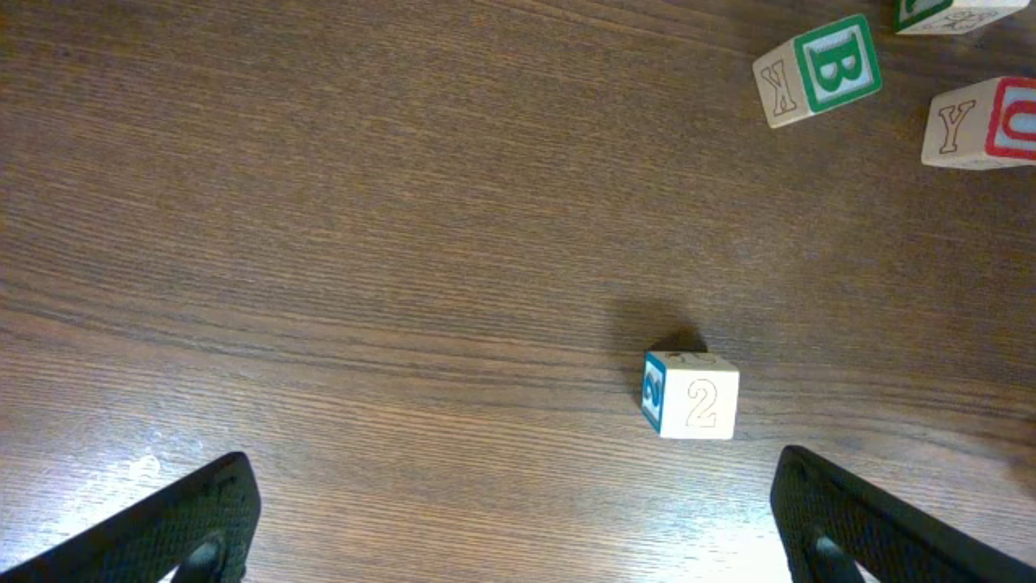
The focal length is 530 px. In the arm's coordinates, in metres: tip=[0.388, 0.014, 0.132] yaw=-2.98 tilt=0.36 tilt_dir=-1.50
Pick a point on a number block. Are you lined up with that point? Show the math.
Number block: at (688, 394)
Going straight down, the gripper lands at: (505, 339)
Error right in the picture: about 0.074 m
Error up in the picture: about -0.017 m
Picture right, in the arm's axes = (cos(yaw), sin(yaw)) = (cos(-2.98), sin(-2.98)) = (-0.987, -0.161)
Picture up, in the arm's axes = (-sin(yaw), cos(yaw)) = (0.161, -0.987)
Move = error right * picture right + error up * picture up = 0.074 * (-0.987, -0.161) + (-0.017) * (0.161, -0.987) = (-0.076, 0.005) m
Target = tip + move = (0.388, 0.014) + (-0.076, 0.005) = (0.312, 0.019) m
Distance to move = sqrt((-0.076)^2 + 0.005^2) = 0.076 m
Lined up (within 0.02 m)? 0.076 >= 0.02, so no
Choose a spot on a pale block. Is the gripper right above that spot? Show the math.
Pale block: at (980, 131)
Going straight down, the gripper lands at: (505, 339)
Error right in the picture: about 0.188 m
Error up in the picture: about 0.089 m
Picture right, in the arm's axes = (cos(yaw), sin(yaw)) = (cos(-2.98), sin(-2.98)) = (-0.987, -0.161)
Picture up, in the arm's axes = (-sin(yaw), cos(yaw)) = (0.161, -0.987)
Move = error right * picture right + error up * picture up = 0.188 * (-0.987, -0.161) + 0.089 * (0.161, -0.987) = (-0.171, -0.118) m
Target = tip + move = (0.388, 0.014) + (-0.171, -0.118) = (0.217, -0.104) m
Distance to move = sqrt((-0.171)^2 + (-0.118)^2) = 0.208 m
Lined up (within 0.02 m)? 0.208 >= 0.02, so no
